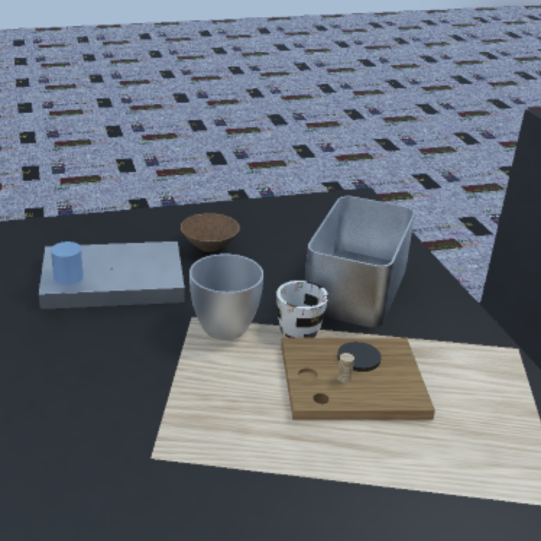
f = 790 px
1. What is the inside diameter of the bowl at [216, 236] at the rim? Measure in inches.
3.3
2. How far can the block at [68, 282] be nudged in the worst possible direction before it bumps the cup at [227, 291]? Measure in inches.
1.5
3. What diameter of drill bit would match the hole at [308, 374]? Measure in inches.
0.9
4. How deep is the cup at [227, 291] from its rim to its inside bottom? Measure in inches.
3.0
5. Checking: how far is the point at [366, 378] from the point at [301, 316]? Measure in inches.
4.5
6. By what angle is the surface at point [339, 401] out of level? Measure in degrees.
0
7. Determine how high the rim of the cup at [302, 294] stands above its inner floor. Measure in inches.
1.8
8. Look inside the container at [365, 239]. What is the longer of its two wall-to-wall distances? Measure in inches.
6.9
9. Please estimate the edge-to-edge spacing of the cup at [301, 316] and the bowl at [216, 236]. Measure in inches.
6.5
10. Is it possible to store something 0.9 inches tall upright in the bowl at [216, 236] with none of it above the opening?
yes
